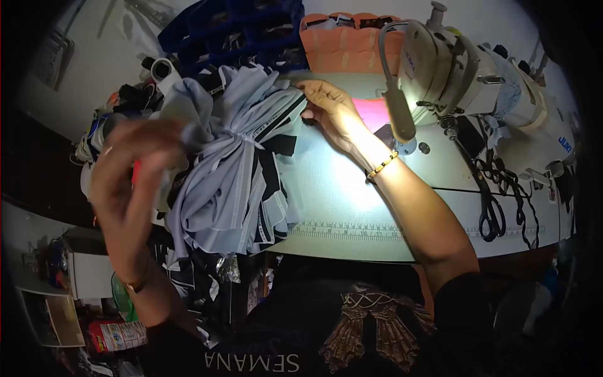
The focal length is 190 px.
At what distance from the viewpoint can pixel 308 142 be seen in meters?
0.333

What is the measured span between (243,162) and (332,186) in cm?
15.7

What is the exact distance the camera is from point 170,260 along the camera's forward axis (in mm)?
567

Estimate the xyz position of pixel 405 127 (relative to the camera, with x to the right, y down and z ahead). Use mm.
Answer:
(92, -58, 133)

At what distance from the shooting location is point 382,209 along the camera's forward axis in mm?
283

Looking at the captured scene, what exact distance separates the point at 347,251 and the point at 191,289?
2.107 ft

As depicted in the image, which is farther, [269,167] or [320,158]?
[320,158]

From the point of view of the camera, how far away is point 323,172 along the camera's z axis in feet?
1.047

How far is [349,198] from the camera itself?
0.301 m

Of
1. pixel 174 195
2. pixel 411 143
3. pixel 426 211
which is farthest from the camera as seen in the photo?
pixel 411 143

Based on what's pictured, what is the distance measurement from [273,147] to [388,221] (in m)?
0.206

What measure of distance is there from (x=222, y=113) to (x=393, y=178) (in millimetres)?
239

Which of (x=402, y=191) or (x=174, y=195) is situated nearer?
(x=174, y=195)

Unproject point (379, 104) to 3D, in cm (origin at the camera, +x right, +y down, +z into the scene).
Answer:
(17.0, -18.5, 32.6)

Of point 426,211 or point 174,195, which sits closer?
point 174,195

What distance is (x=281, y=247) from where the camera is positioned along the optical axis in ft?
1.002

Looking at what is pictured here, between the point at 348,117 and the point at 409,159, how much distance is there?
0.456 ft

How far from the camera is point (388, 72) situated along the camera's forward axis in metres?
0.134

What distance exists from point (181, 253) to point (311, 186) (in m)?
0.223

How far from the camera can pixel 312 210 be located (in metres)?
0.312

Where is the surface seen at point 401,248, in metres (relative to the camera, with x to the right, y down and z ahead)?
(0.169, 0.082, 0.263)

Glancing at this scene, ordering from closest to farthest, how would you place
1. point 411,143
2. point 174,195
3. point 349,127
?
1. point 174,195
2. point 349,127
3. point 411,143

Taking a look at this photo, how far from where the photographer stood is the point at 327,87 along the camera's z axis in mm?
257
